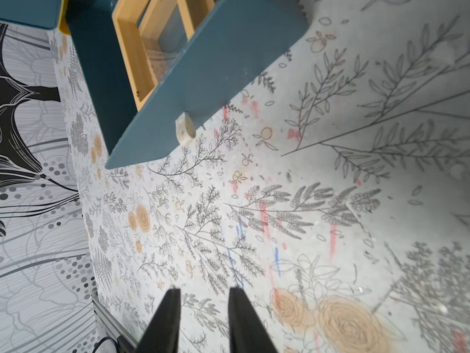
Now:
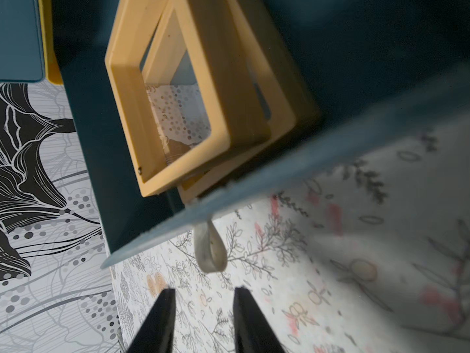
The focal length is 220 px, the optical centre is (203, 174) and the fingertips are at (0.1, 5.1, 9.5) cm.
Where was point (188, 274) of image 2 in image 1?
[166, 191]
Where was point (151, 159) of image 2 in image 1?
[145, 87]
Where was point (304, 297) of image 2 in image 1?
[240, 165]
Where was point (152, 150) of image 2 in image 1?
[145, 82]
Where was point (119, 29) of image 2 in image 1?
out of view
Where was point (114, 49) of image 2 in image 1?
[122, 5]
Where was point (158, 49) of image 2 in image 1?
[152, 11]
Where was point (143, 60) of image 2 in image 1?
[140, 19]
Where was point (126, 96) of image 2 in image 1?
[130, 43]
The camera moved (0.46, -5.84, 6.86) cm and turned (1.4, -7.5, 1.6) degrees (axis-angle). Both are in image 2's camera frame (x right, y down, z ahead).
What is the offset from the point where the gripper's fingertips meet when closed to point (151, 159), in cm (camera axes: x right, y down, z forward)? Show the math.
In image 1: (145, 87)
Lens distortion: small, but non-square pixels can throw off triangulation
Depth by eye ≈ 13.8 cm
Right of the camera = (x - centre x) · depth / focal length = (151 - 203) · 13.8 / 220 = -3.3 cm
Down from the camera = (y - centre y) · depth / focal length = (159 - 174) · 13.8 / 220 = -0.9 cm
From the fingertips = (right, down, depth) - fingertips = (-3.3, -0.9, 13.8) - (0.1, 5.1, 9.5) = (-3.4, -6.0, 4.3) cm
Between the fingers? no
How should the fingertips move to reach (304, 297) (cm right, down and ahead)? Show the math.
In image 1: (240, 165)
Lens distortion: small
Without the rotation = (240, 165) rotated by (-1.4, 7.5, -1.6) degrees = (270, 169)
Shift in y = 169 - 297 = -128 px
Pixels from centre = 169 - 174 = -5 px
Depth = (focal length · move down - pixels from centre · move ahead) / shift = (220 · (-5.84) - (-5) · 6.86) / (-128) = (-1284.8 - (-34.3)) / (-128) = -1250.5 / (-128) = 9.8 cm
Right of the camera ≈ 4.5 cm
Down from the camera ≈ 5.1 cm
From the fingertips = (right, down, depth) - fingertips = (4.5, 5.1, 9.8) - (0.1, 5.1, 9.5) = (4.4, 0.0, 0.3) cm
Between the fingers? maybe
